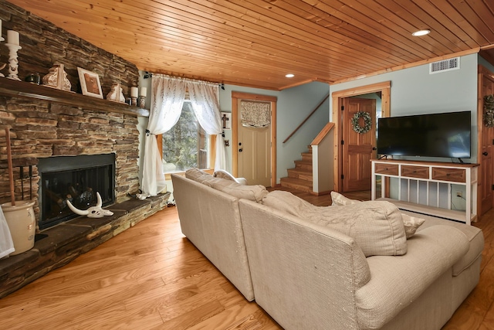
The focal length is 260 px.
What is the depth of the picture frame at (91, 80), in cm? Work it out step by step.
Endpoints: (77, 67), (103, 98)
Actual span ~ 47.3 cm
Span in the image = sqrt((103 - 77)**2 + (98 - 67)**2) = 40 px
Distance from the camera = focal length * actual span / span in the image = 260 * 47.3 / 40 = 307.4 cm
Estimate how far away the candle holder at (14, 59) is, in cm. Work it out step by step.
Endpoints: (13, 44), (13, 79)
Actual span ~ 30.4 cm
Span in the image = 79 - 44 = 35 px
Distance from the camera = focal length * actual span / span in the image = 260 * 30.4 / 35 = 225.8 cm
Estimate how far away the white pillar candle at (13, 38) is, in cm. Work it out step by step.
Endpoints: (13, 30), (13, 44)
Actual span ~ 12.0 cm
Span in the image = 44 - 30 = 14 px
Distance from the camera = focal length * actual span / span in the image = 260 * 12.0 / 14 = 222.9 cm
